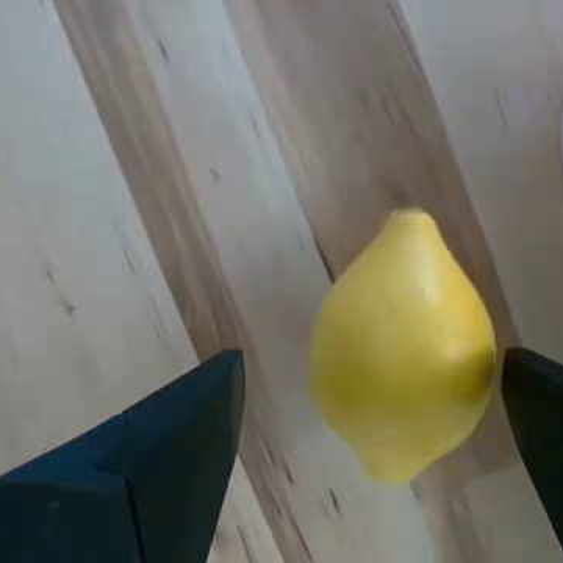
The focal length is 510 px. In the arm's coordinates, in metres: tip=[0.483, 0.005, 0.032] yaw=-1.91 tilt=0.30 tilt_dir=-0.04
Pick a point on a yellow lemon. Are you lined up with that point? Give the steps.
Yellow lemon: pixel (404, 344)
Where the gripper would land: (375, 369)
Error right in the image: about 0.006 m
Error up in the image: about 0.006 m
Image right, in the arm's axes = (cos(yaw), sin(yaw)) = (cos(-1.91), sin(-1.91)) = (-0.333, -0.943)
Image up, in the arm's axes = (-sin(yaw), cos(yaw)) = (0.943, -0.333)
Move = error right * image right + error up * image up = 0.006 * (-0.333, -0.943) + 0.006 * (0.943, -0.333) = (0.004, -0.008) m
Target = tip + move = (0.483, 0.005) + (0.004, -0.008) = (0.487, -0.003) m
Length of the move = sqrt(0.004^2 + (-0.008)^2) = 0.009 m
Lined up (within 0.02 m)? 0.009 < 0.02, so yes
